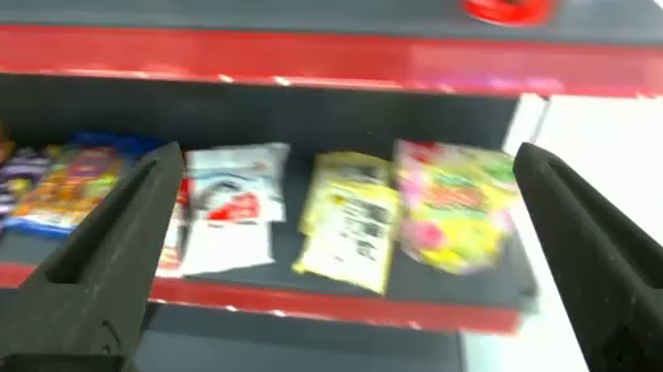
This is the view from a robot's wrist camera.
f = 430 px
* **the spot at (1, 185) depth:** 31.1 in
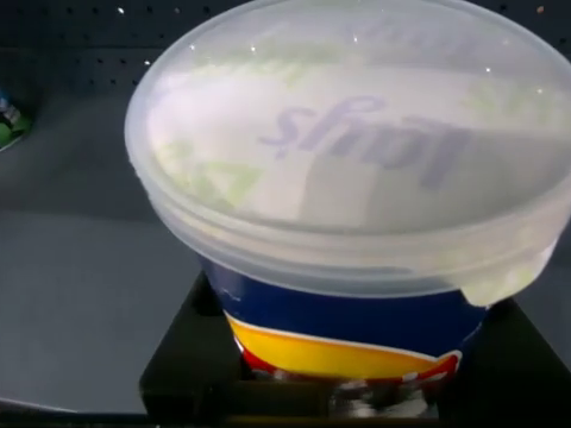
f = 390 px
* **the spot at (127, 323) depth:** 10.3 in
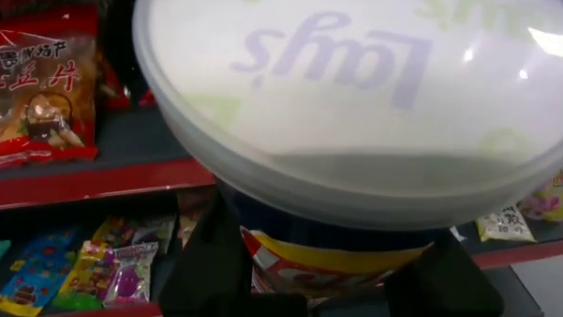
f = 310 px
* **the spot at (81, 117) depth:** 18.1 in
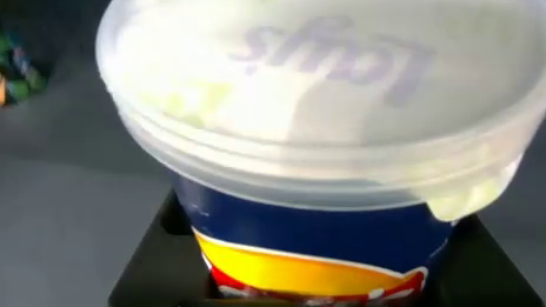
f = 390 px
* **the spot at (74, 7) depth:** 16.3 in
